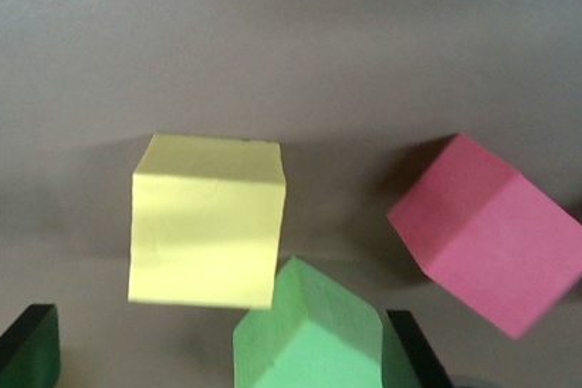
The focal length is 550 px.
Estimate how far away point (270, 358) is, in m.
0.260
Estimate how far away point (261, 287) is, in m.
0.243
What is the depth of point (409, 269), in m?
0.312
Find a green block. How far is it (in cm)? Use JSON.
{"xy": [305, 351], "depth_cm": 25.3}
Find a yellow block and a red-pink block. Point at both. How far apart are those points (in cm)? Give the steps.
Yellow block: at (209, 195), depth ≈ 22.9 cm
Red-pink block: at (480, 229), depth ≈ 23.9 cm
Gap in the image plane ≈ 11.8 cm
Depth gap = 23.9 - 22.9 = 1.0 cm
Straight-line distance = √(gap in the image plane² + depth gap²) = √(11.8² + 1.0²) = 11.8 cm
